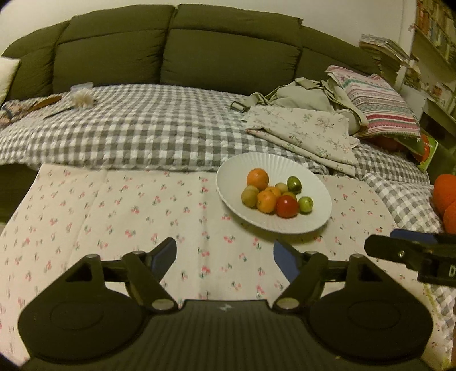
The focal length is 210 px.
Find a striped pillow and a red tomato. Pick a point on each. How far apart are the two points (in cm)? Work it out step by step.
Striped pillow: pixel (379, 100), depth ≈ 53.6 cm
Red tomato: pixel (286, 206), depth ≈ 33.0 cm
Gap in the image plane ≈ 54.8 cm
Depth gap = 53.6 − 33.0 = 20.6 cm
Distance = √(gap in the image plane² + depth gap²) = √(54.8² + 20.6²) = 58.5 cm
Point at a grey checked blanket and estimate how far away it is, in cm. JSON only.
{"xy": [137, 134], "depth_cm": 40.5}
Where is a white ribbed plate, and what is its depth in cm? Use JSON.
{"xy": [311, 183], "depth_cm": 39.9}
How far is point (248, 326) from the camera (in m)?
0.052
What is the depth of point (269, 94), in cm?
75.9
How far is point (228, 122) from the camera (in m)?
0.507
